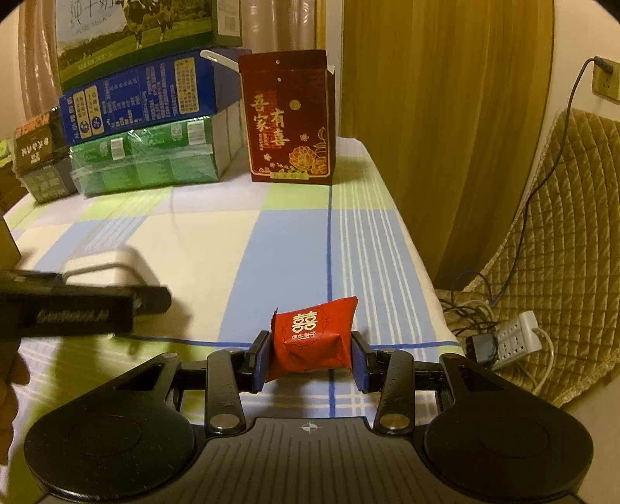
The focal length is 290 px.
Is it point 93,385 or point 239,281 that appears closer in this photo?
point 93,385

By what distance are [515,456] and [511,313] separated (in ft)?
2.257

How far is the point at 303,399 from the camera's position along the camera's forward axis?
6.24 inches

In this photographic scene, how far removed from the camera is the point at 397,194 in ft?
2.030

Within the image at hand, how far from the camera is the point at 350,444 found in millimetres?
52

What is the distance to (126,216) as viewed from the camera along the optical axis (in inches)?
12.78

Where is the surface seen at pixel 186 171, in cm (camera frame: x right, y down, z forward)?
(-16.9, -13.7, 36.2)

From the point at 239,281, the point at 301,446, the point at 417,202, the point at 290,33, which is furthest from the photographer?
the point at 290,33

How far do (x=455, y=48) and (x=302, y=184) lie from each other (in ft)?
1.437

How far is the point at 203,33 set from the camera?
239 millimetres

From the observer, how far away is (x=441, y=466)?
0.042m

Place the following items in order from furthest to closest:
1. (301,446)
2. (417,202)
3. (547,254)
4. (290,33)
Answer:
(290,33) → (417,202) → (547,254) → (301,446)

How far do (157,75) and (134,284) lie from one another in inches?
11.65

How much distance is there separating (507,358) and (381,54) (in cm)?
61.2

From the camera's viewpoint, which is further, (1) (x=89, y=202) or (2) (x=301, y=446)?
(1) (x=89, y=202)

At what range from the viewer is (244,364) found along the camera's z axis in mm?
99

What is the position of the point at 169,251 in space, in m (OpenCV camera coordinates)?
(-0.139, -0.020, 0.267)

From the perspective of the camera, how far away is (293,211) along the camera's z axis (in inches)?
12.39

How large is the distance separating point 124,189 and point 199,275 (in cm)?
27.4

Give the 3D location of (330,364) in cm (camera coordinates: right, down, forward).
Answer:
(1.0, 4.2, 12.8)

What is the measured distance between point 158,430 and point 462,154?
0.684 m

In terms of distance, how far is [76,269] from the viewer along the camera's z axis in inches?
5.91

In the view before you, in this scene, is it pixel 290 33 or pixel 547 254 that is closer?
pixel 547 254
